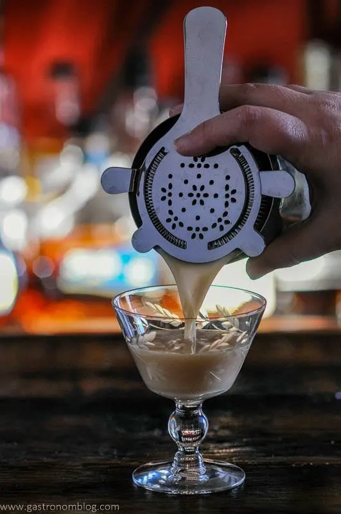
| the strainer handle span across | 0.02 meters |
| the coupe glass at (189, 374)–the glass rim at (188, 319) distance | 0.03 meters |
| the coupe glass max extent | 0.13 meters |
| true-size winner the strainer handle vs the glass rim | the glass rim |
| lens-to-glass rim distance | 0.77 meters |
| depth reading for the glass foot base | 0.77 meters |
